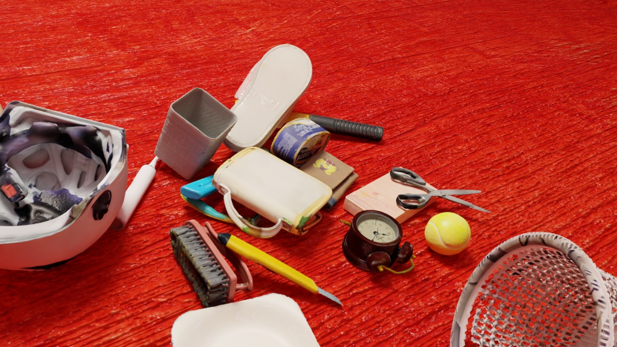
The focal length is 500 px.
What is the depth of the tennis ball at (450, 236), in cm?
76.5
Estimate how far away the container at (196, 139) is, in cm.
83.8
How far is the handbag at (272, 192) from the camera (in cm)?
76.1
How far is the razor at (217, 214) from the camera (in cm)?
77.7
